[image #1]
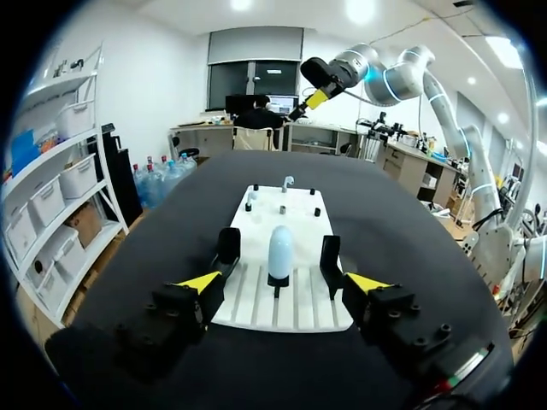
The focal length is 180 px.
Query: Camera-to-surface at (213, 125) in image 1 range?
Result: 6.8 feet
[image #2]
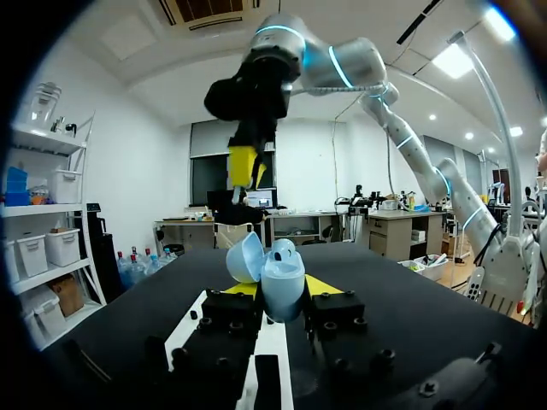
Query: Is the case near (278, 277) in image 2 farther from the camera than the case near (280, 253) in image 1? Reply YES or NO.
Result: NO
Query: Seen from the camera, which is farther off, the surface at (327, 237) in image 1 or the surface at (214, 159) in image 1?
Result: the surface at (214, 159) in image 1
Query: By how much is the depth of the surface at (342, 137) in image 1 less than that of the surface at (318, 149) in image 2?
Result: 1.8 feet
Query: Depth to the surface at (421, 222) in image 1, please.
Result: 1.1 feet
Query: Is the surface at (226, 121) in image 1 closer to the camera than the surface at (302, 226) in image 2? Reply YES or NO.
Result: YES
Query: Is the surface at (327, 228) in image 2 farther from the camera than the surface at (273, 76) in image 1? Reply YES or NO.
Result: NO
